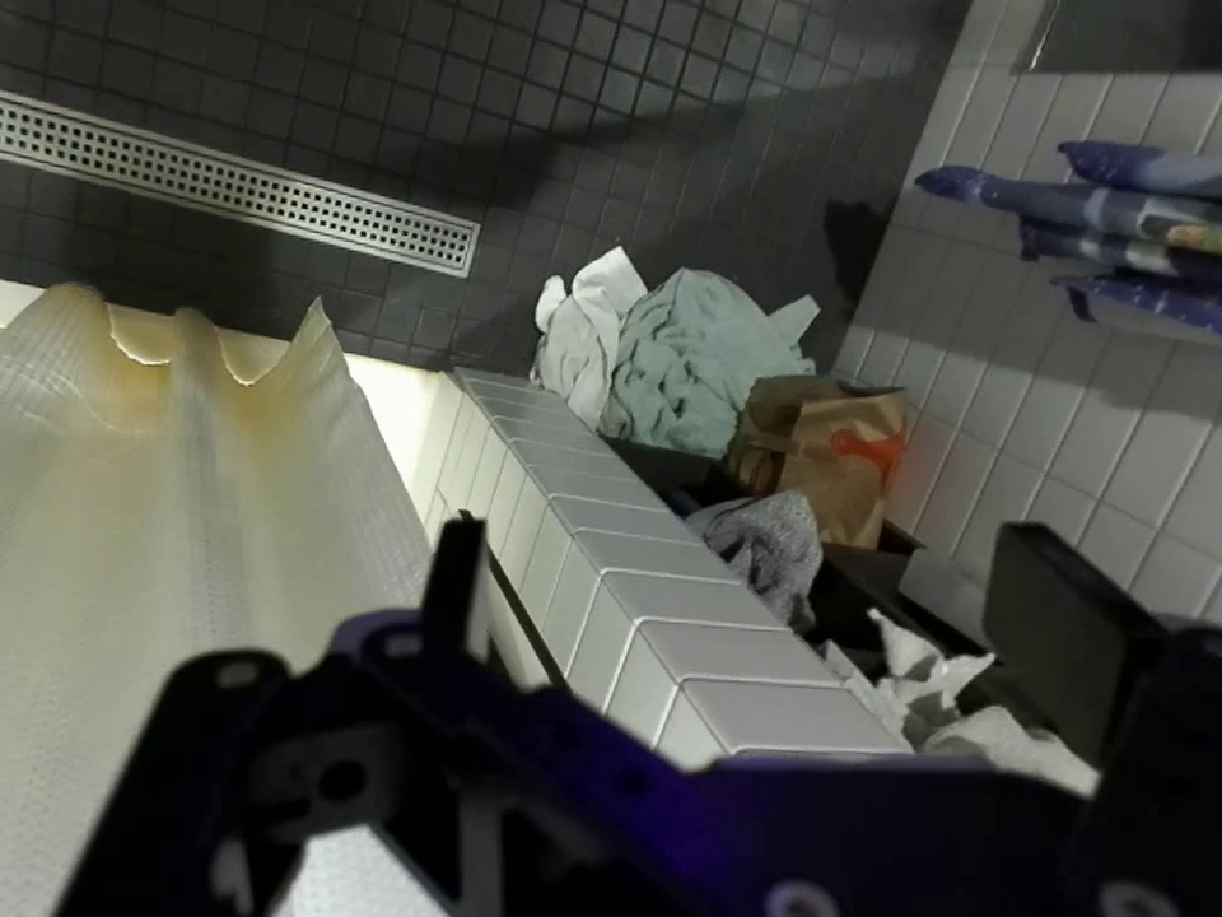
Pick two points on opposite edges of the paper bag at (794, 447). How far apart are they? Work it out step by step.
Actual size: about 22.6 cm
Edges: (736, 431), (890, 474)
Size in the image = sqrt((890 - 736)^2 + (474 - 431)^2) = 160 px
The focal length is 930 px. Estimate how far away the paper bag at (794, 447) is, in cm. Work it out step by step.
Distance = focal length * actual size / size in the image = 930 * 22.6 / 160 = 131.4 cm
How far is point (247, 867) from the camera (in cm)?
8.9
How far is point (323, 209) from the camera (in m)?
1.169
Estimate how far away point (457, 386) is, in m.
1.256
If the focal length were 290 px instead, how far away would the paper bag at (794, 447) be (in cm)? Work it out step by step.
Distance = focal length * actual size / size in the image = 290 * 22.6 / 160 = 41.0 cm
